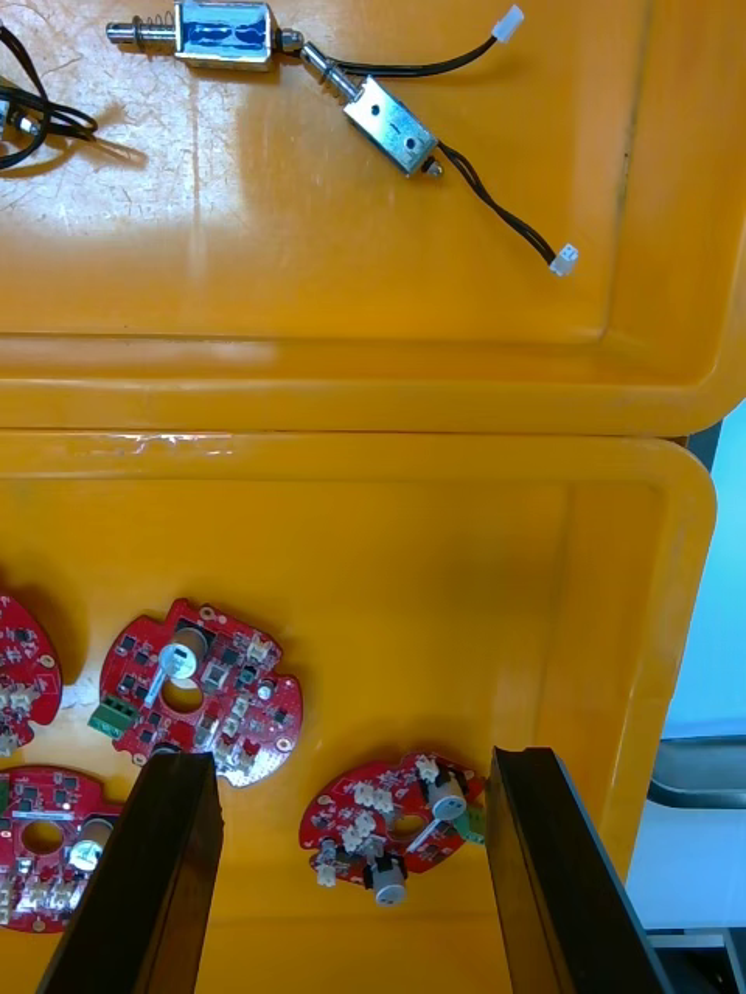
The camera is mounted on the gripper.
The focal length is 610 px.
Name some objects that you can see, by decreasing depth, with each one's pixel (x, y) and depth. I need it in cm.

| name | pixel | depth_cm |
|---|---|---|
| red circuit board | [401, 831] | 30.4 |
| red circuit board | [39, 892] | 29.3 |
| yellow plastic tray | [462, 597] | 26.8 |
| red circuit board | [249, 716] | 26.6 |
| yellow plastic tray | [254, 263] | 22.1 |

